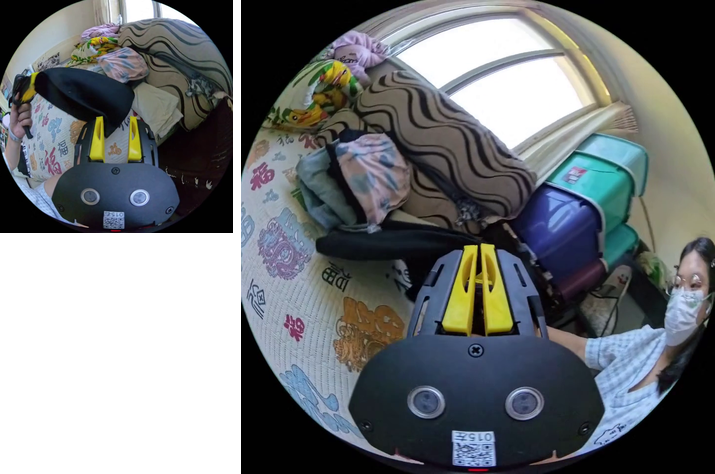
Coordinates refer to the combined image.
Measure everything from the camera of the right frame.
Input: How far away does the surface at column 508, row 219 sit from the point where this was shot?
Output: 787 mm.
